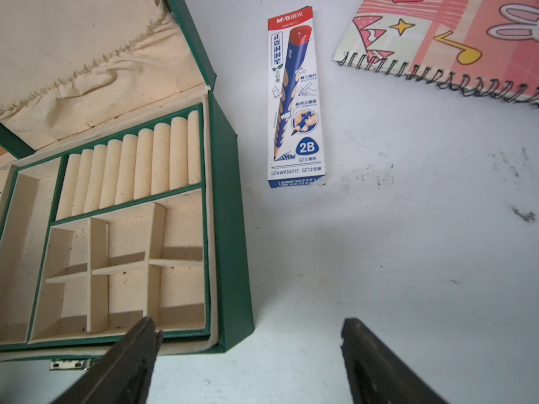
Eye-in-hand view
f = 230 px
Relative to where the gripper currently aims, the notebook at (484, 48) lies 18.7 cm to the right and 10.8 cm up.
Relative to where the gripper currently aims, the lid at (55, 66) lies 16.2 cm to the left and 9.7 cm up.
The lid at (55, 66) is at a depth of 19.2 cm.
The along-axis distance from the fingertips to the notebook at (484, 48) works out to 14.9 cm.
